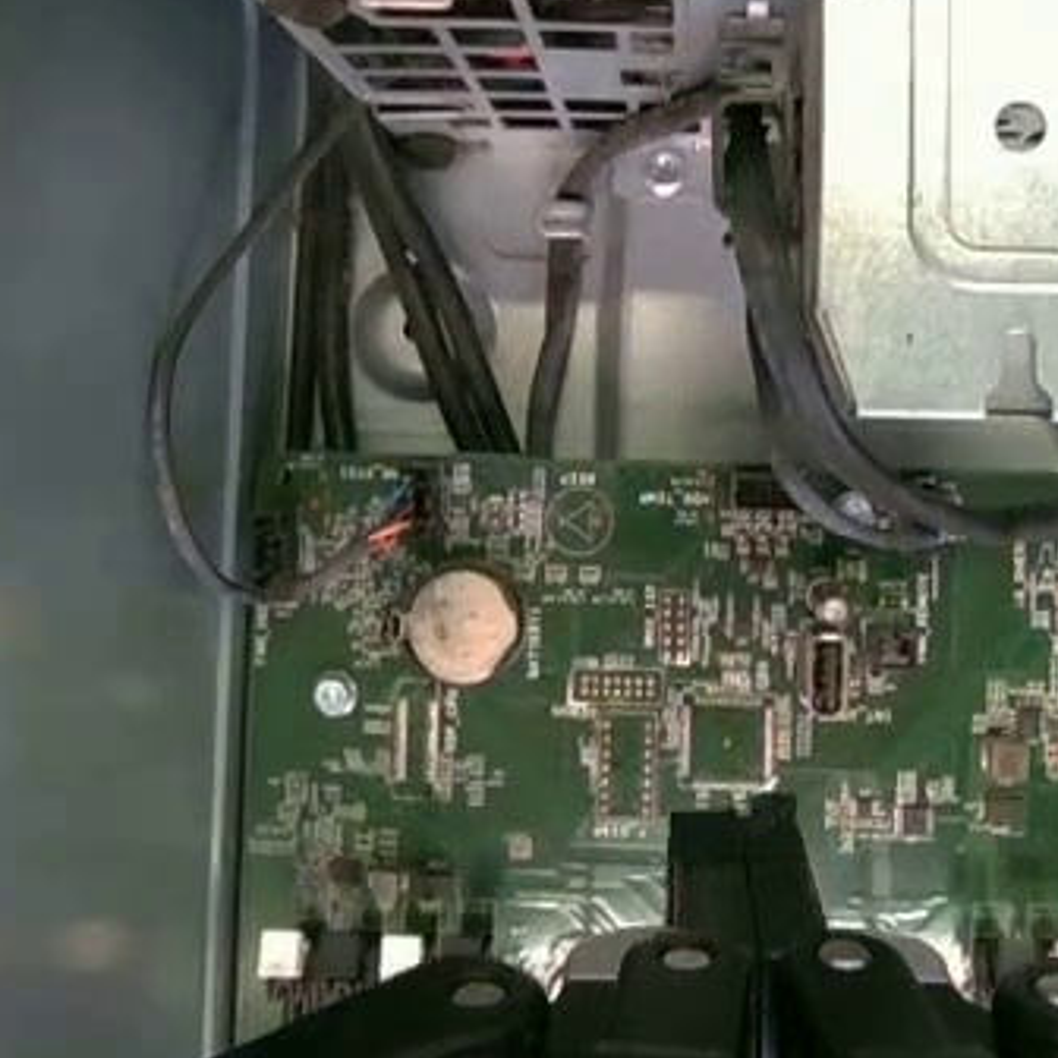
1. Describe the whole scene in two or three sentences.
The inside of an opened electronic device, likely a computer, is shown with a green circuit board carrying many small components and a round coin battery. Dark cables run down toward the board from the metal casing and a vented grille at the top. The black jaws of a gripper reach in from the bottom edge.
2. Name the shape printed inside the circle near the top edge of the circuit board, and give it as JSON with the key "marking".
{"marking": "triangle"}
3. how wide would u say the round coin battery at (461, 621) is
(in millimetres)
20
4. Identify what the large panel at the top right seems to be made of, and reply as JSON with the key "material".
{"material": "metal"}
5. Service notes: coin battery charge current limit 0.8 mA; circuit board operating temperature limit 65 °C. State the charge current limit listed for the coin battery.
The coin battery's listed charge current limit is 0.8 mA.
